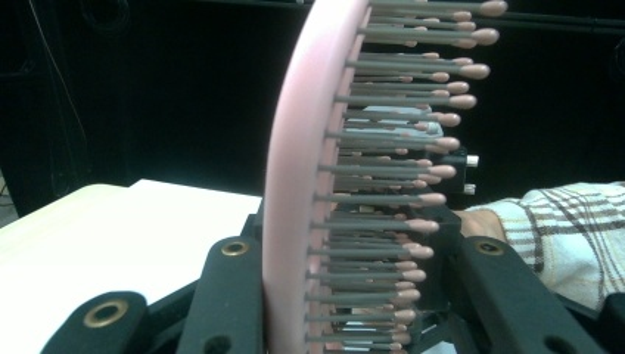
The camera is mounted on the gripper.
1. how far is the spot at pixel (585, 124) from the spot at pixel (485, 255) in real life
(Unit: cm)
123 cm.
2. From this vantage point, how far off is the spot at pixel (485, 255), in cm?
7 cm.
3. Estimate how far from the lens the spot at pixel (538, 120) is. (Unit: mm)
1001 mm.
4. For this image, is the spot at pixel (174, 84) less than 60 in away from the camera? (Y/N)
Y.
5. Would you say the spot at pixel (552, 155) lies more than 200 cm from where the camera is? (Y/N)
N.
